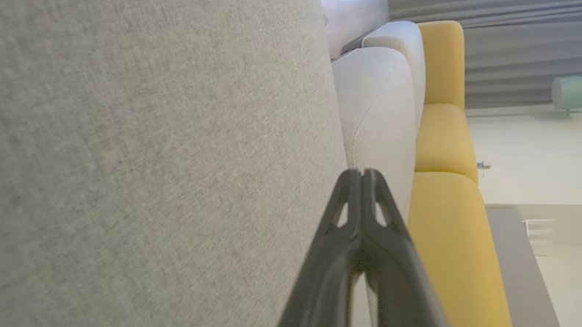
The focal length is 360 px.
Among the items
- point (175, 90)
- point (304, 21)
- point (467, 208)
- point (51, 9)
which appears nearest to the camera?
point (51, 9)

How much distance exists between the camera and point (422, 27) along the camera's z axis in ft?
8.41

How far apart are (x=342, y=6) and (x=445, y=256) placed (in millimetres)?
1337

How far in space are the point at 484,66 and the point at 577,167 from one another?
1.60 m

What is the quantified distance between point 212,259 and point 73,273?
2.51 inches

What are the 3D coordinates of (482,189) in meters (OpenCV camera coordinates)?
(1.154, 0.160, 2.012)

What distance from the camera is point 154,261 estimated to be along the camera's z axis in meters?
0.15

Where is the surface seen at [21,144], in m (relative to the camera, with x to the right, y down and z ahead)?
(-0.073, -0.005, 0.111)

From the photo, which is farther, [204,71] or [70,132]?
[204,71]

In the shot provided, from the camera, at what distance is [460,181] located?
5.077ft

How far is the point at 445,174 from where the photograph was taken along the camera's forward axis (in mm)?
1632

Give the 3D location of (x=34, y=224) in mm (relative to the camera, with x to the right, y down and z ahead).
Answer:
(-72, 17, 114)

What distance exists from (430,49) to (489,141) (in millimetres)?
874

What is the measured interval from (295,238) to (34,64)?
0.594 feet

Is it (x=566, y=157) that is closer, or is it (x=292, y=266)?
(x=292, y=266)

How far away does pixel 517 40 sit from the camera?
10.003 feet

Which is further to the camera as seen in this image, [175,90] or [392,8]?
[392,8]

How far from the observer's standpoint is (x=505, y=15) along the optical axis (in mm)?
3005

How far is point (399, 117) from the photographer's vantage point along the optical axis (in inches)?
39.42

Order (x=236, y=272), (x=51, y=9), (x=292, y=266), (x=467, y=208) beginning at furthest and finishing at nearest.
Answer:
(x=467, y=208), (x=292, y=266), (x=236, y=272), (x=51, y=9)

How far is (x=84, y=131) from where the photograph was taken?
126 millimetres

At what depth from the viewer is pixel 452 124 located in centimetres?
218.7

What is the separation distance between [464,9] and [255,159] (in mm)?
3659
